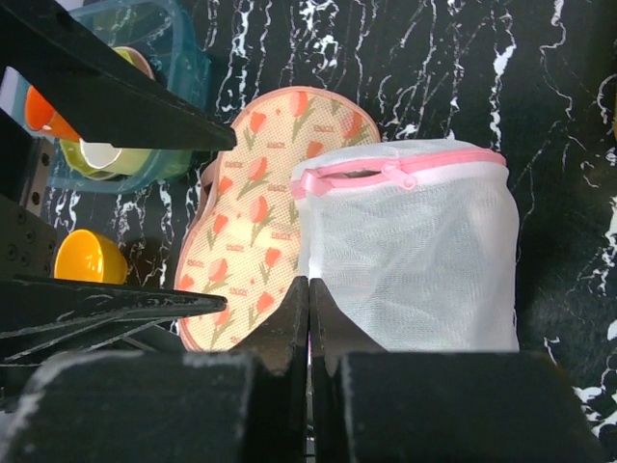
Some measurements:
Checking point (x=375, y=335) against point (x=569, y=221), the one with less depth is point (x=375, y=335).
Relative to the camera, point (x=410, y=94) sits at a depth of 38 cm.
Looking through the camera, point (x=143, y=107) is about 16 cm away.
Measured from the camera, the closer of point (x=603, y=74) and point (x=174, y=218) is point (x=603, y=74).
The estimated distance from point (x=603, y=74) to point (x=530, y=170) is 9 cm.
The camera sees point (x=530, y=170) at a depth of 32 cm.
